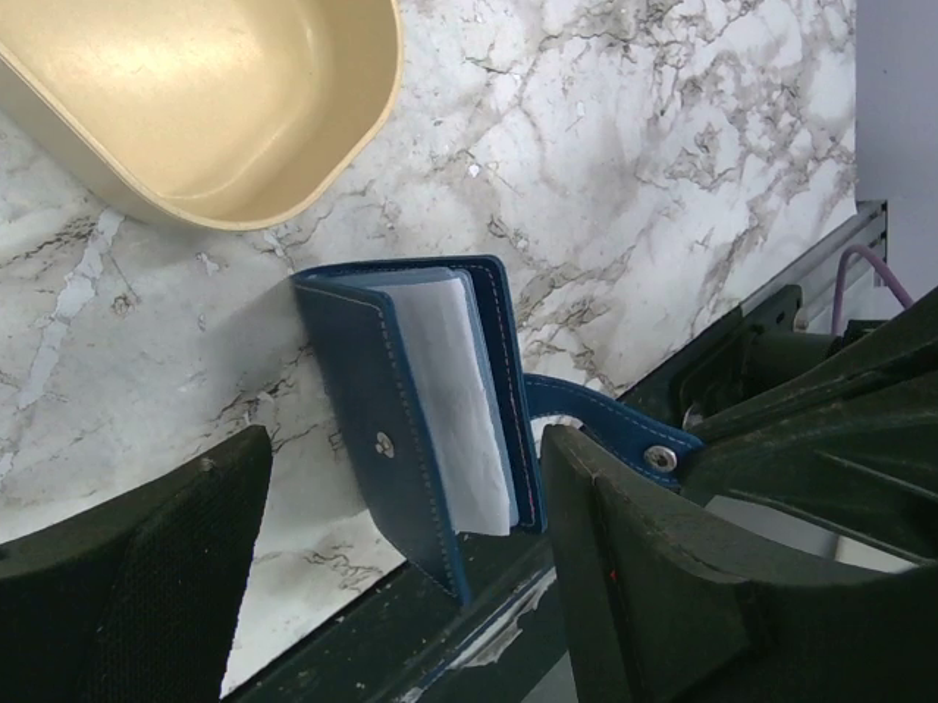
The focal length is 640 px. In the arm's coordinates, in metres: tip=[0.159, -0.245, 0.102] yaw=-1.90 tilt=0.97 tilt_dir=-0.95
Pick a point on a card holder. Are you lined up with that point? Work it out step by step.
Card holder: at (350, 317)
Spot straight below the gripper: (234, 383)
Gap right in the picture ≈ 0.015 m
Gap up in the picture ≈ 0.025 m
Picture right, in the arm's axes = (cos(yaw), sin(yaw)) = (cos(-1.90), sin(-1.90)) = (-0.323, -0.946)
Picture up, in the arm's axes = (-sin(yaw), cos(yaw)) = (0.946, -0.323)
Move = gap right × picture right + gap up × picture up = 0.015 × (-0.323, -0.946) + 0.025 × (0.946, -0.323) = (0.019, -0.022) m
Target = tip + move = (0.159, -0.245) + (0.019, -0.022) = (0.178, -0.267) m
Distance to move = √(0.019² + (-0.022)²) = 0.029 m
Lined up (within 0.02 m)? 0.029 ≥ 0.02, so no
